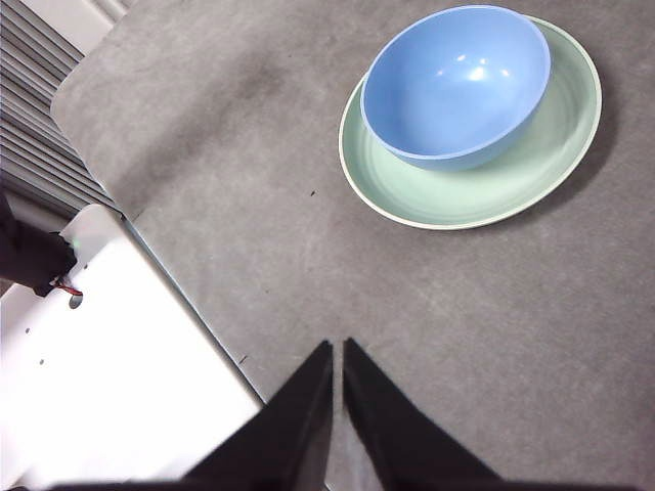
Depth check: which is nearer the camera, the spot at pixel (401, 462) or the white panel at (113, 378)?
spot at pixel (401, 462)
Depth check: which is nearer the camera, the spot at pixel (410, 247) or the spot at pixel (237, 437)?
spot at pixel (237, 437)
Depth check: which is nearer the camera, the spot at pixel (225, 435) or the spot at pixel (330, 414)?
spot at pixel (330, 414)
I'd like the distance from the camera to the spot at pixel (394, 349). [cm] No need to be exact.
34
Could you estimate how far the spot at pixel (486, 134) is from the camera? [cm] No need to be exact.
37
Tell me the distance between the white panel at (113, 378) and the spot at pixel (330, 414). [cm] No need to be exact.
39
